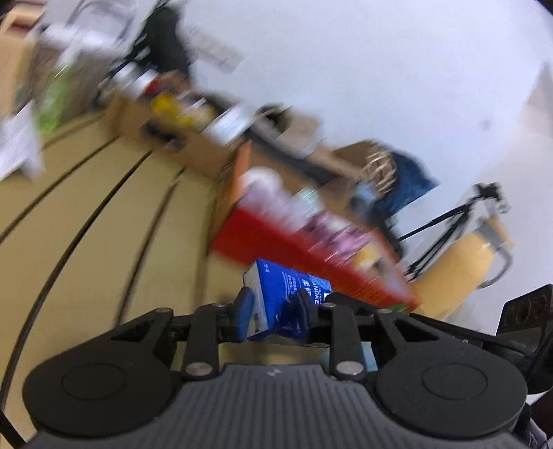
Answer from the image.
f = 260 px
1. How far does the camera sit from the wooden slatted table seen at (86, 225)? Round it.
Estimated at 7 in.
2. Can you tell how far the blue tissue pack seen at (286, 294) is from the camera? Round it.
6 in, roughly.
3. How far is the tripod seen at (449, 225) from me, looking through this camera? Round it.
41 in or so.
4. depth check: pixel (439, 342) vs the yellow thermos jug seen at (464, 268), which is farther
I think the yellow thermos jug seen at (464, 268).
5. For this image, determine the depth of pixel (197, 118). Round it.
14 in from the camera.
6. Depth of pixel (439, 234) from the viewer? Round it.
About 51 in.
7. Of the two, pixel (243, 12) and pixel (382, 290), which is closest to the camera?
Should be pixel (382, 290).
